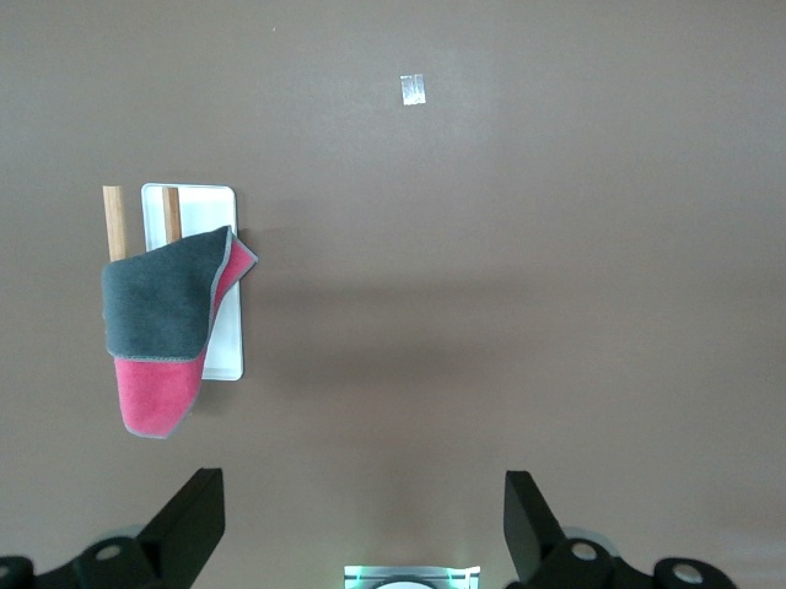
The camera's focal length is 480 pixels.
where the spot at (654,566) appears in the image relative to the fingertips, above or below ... below
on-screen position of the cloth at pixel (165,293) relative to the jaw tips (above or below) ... above
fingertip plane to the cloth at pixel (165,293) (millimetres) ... 296
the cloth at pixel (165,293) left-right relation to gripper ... left
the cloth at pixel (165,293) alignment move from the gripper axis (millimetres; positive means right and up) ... (-213, 42)
